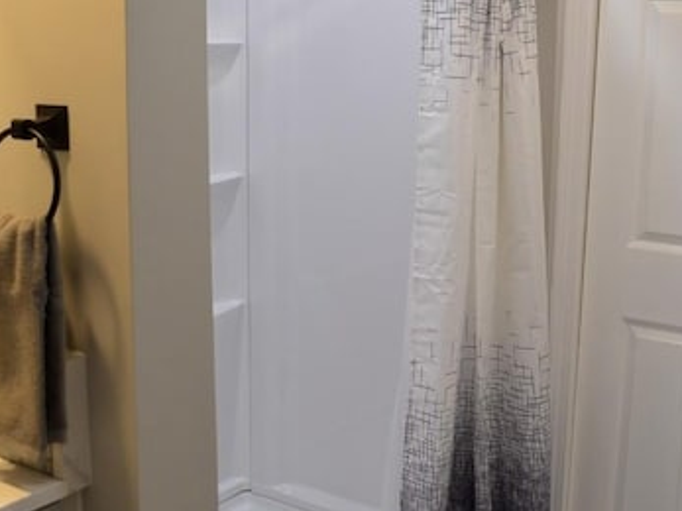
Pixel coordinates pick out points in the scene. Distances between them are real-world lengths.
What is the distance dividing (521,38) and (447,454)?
1.00 m

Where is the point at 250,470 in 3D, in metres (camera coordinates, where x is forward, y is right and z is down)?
(3.21, -0.30, 0.71)

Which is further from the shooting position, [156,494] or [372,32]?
[372,32]

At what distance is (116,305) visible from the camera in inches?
56.4

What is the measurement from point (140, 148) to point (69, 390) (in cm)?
39

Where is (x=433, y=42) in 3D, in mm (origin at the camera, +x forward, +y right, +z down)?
(2137, 209, -481)

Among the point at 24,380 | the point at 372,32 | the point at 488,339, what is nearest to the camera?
the point at 24,380

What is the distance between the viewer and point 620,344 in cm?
247

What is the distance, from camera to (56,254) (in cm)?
144

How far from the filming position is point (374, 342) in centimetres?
291

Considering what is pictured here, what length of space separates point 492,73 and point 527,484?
1.02 metres

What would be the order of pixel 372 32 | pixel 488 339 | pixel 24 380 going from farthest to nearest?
pixel 372 32, pixel 488 339, pixel 24 380

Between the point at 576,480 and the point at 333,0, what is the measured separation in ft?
5.01

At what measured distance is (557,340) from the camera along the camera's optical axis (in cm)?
248

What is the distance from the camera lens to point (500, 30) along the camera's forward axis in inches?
87.6

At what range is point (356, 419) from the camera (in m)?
2.98

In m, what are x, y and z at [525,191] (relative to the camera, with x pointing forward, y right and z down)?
(2.28, 0.44, -0.15)

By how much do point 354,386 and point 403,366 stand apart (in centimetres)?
72

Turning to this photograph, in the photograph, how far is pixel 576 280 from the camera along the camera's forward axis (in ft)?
8.08

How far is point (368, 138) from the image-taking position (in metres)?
2.81

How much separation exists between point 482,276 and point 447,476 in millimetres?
483

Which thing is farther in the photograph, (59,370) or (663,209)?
(663,209)

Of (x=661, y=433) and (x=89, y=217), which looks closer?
(x=89, y=217)
